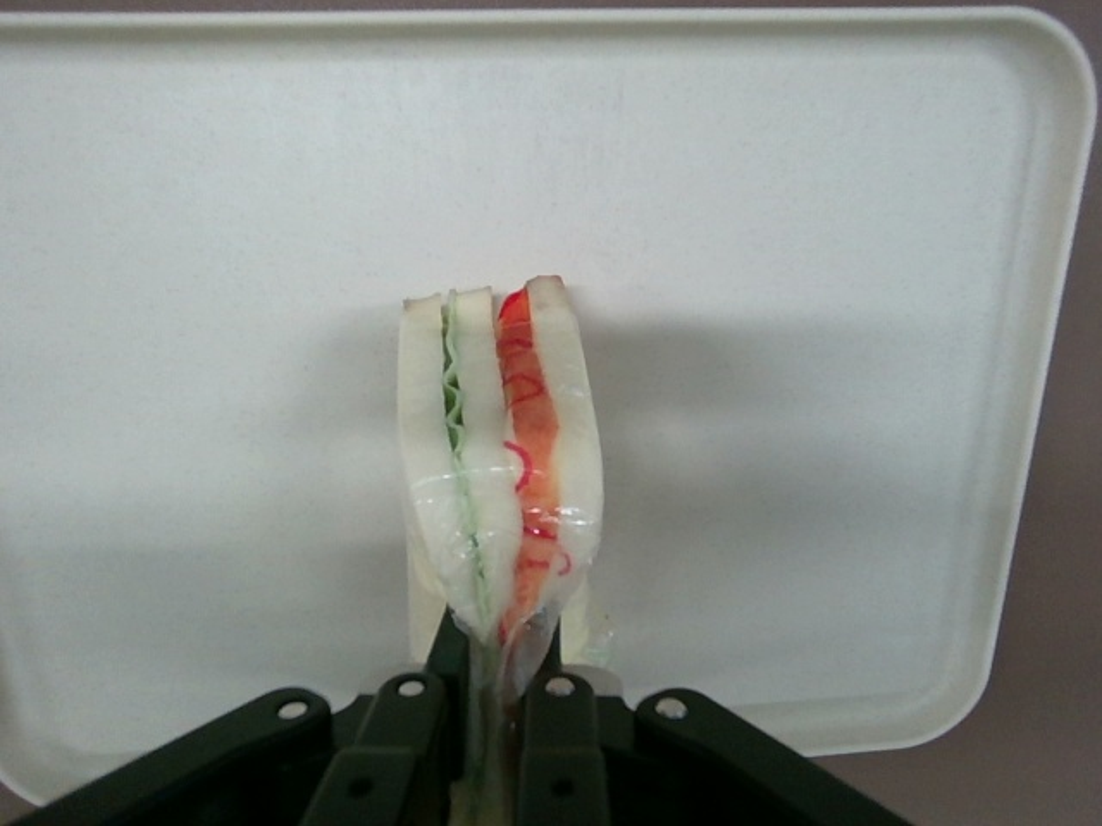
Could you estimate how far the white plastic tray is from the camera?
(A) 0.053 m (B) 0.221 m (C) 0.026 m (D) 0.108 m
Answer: B
